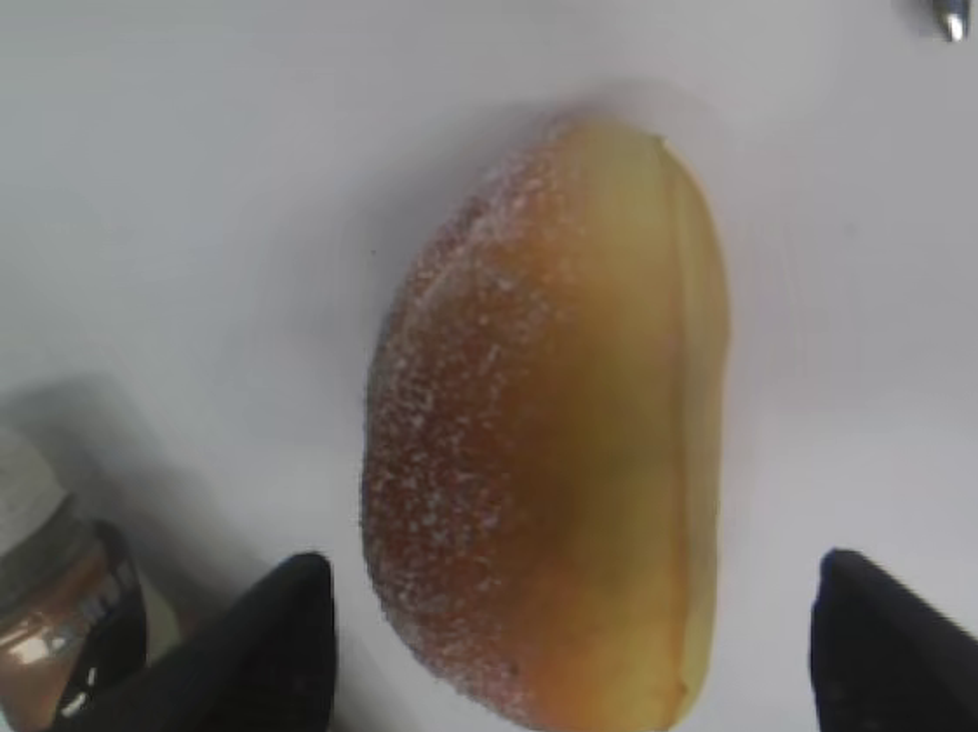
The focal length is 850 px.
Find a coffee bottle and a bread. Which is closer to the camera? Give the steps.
Coffee bottle: at (72, 644), depth ≈ 17.3 cm
Bread: at (549, 426), depth ≈ 12.2 cm
Compare the depths: 12.2 < 17.3
Closer: bread
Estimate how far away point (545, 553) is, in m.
0.128
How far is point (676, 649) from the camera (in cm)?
14.3
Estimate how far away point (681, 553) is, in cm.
13.5
